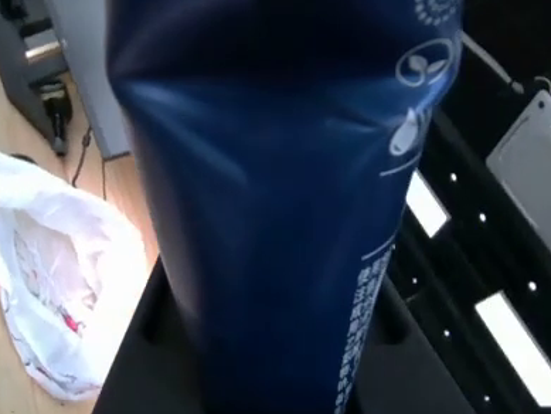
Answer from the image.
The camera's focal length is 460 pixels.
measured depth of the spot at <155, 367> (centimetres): 8
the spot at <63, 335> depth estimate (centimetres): 43
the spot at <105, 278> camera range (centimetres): 66
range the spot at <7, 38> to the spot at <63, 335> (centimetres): 68
